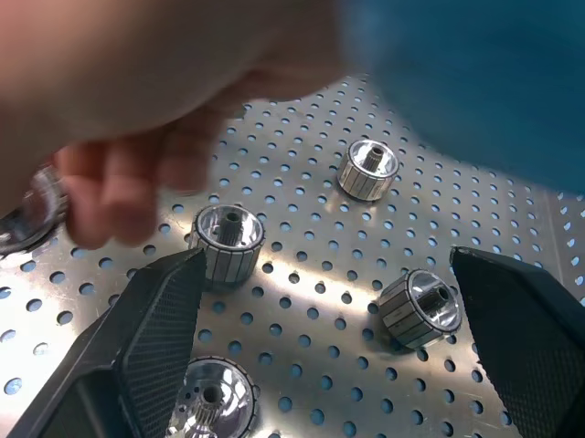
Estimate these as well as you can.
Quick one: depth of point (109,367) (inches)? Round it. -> It's 2 in away.
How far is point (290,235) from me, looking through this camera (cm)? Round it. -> Its depth is about 21 cm.
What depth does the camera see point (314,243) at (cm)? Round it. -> Its depth is about 22 cm.
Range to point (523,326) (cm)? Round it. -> I'd say 7 cm.
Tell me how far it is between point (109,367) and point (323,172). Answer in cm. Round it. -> Straight line: 21 cm.
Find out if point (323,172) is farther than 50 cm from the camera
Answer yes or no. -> no
